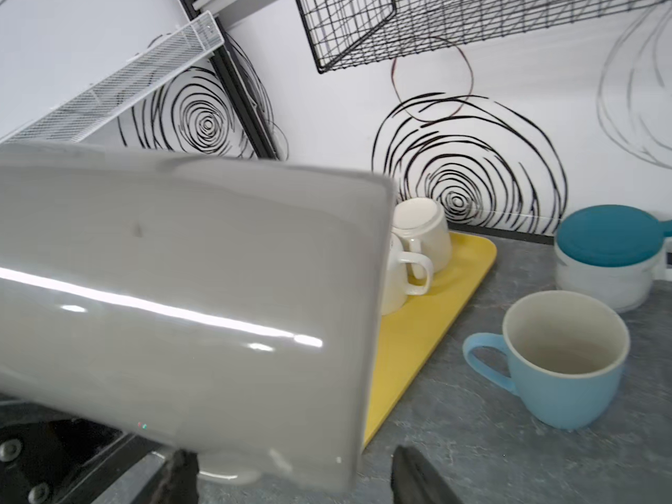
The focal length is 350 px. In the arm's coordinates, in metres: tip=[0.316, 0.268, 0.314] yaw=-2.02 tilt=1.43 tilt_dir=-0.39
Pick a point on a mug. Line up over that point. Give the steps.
Mug: pixel (140, 300)
Where the gripper would land: (290, 464)
Gap right in the image ~ -0.011 m
Gap up in the image ~ 0.009 m
Image right, in the arm's axes = (cos(yaw), sin(yaw)) = (cos(-2.02), sin(-2.02)) = (-0.434, -0.901)
Image up, in the arm's axes = (-sin(yaw), cos(yaw)) = (0.901, -0.434)
Move = gap right * image right + gap up * image up = -0.011 * (-0.434, -0.901) + 0.009 * (0.901, -0.434) = (0.013, 0.006) m
Target = tip + move = (0.316, 0.268) + (0.013, 0.006) = (0.329, 0.274) m
Length of the move = sqrt(0.013**2 + 0.006**2) = 0.014 m
Lined up already (within 0.02 m)? 0.014 < 0.02, so yes
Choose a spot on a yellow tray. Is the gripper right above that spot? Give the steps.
Yellow tray: pixel (418, 343)
Where the gripper would land: (290, 464)
Gap right in the image ~ 0.053 m
Gap up in the image ~ 0.261 m
Image right, in the arm's axes = (cos(yaw), sin(yaw)) = (cos(-2.02), sin(-2.02)) = (-0.434, -0.901)
Image up, in the arm's axes = (-sin(yaw), cos(yaw)) = (0.901, -0.434)
Move = gap right * image right + gap up * image up = 0.053 * (-0.434, -0.901) + 0.261 * (0.901, -0.434) = (0.212, -0.161) m
Target = tip + move = (0.316, 0.268) + (0.212, -0.161) = (0.528, 0.107) m
Length of the move = sqrt(0.212**2 + (-0.161)**2) = 0.266 m
Lined up (within 0.02 m)? 0.266 >= 0.02, so no
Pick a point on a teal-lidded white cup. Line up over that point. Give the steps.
Teal-lidded white cup: pixel (609, 262)
Where the gripper would land: (290, 464)
Gap right in the image ~ 0.245 m
Gap up in the image ~ 0.227 m
Image right, in the arm's axes = (cos(yaw), sin(yaw)) = (cos(-2.02), sin(-2.02)) = (-0.434, -0.901)
Image up, in the arm's axes = (-sin(yaw), cos(yaw)) = (0.901, -0.434)
Move = gap right * image right + gap up * image up = 0.245 * (-0.434, -0.901) + 0.227 * (0.901, -0.434) = (0.098, -0.319) m
Target = tip + move = (0.316, 0.268) + (0.098, -0.319) = (0.414, -0.051) m
Length of the move = sqrt(0.098**2 + (-0.319)**2) = 0.334 m
Lined up already (within 0.02 m)? 0.334 >= 0.02, so no
